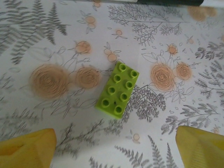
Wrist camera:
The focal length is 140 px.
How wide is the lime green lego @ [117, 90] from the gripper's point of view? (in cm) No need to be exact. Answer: Roughly 3 cm
